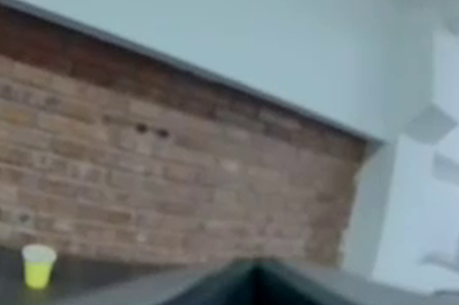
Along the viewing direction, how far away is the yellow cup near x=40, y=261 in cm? 54.4
